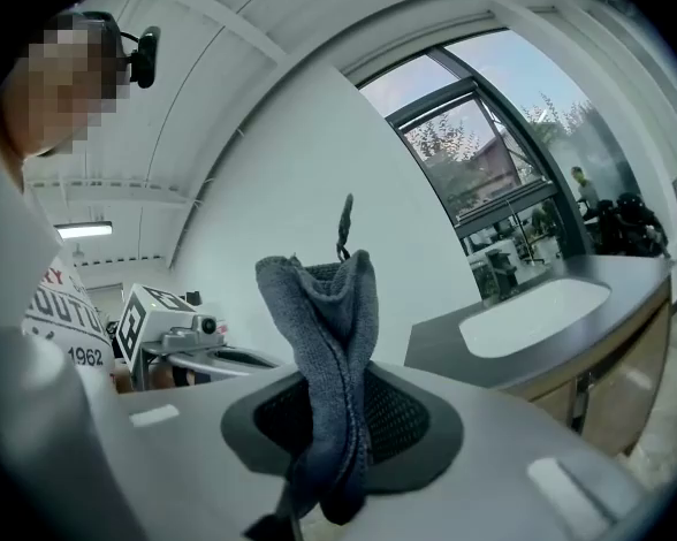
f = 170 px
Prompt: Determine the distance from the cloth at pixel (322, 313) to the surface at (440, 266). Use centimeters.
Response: around 76.3 cm

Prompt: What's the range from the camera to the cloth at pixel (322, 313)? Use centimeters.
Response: around 8.4 cm

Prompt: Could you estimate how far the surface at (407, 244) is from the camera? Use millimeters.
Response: around 761 mm

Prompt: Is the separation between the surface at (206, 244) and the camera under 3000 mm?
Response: yes

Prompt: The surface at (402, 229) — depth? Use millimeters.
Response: around 766 mm

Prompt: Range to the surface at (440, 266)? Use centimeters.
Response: around 69.4 cm

